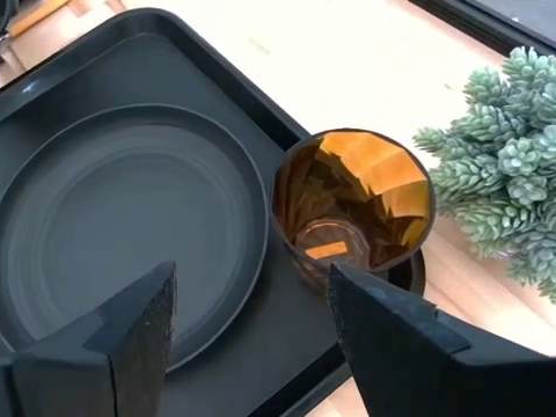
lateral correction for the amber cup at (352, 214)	right
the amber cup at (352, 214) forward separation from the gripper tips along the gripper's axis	185 millimeters
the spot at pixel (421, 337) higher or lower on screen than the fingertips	lower
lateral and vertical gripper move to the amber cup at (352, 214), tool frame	93 millimeters right, 53 millimeters down
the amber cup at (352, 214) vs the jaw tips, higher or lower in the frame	higher
